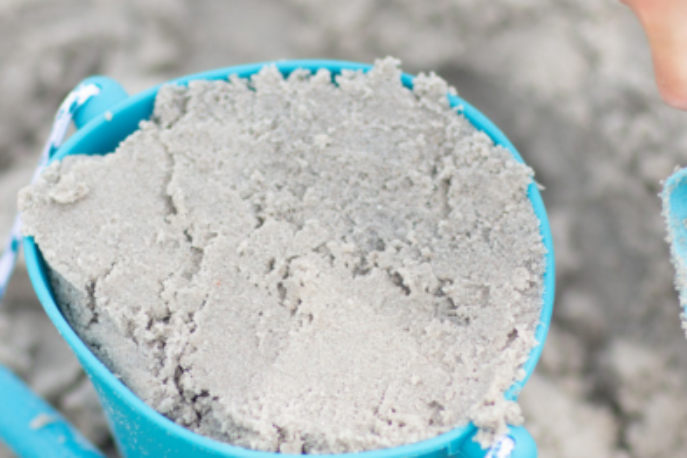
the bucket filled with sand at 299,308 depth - 43.1 cm
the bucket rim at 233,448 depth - 40.3 cm
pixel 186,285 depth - 43.2 cm
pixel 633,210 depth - 59.5 cm
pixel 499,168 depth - 45.1 cm
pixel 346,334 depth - 43.0 cm
